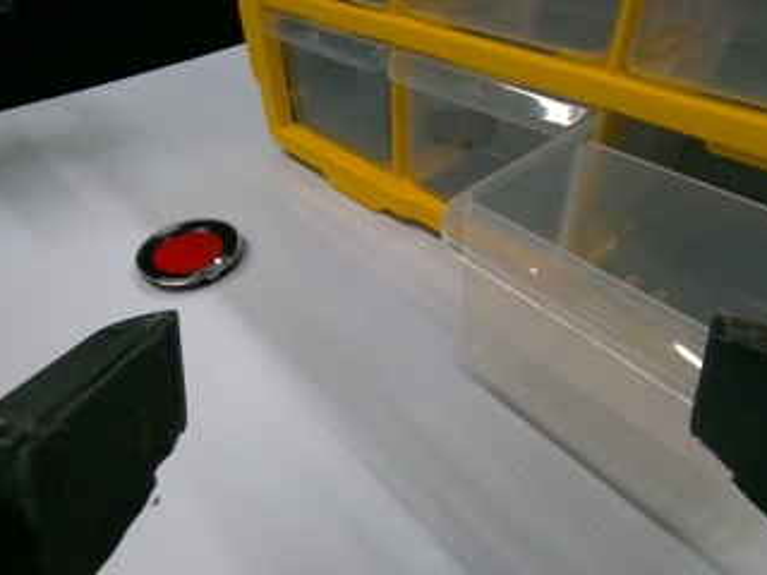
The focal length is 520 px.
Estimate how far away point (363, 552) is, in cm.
18.5
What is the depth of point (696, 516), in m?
0.163
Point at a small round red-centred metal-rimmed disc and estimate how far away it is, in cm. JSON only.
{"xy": [185, 257], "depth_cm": 30.8}
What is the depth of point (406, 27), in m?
0.260
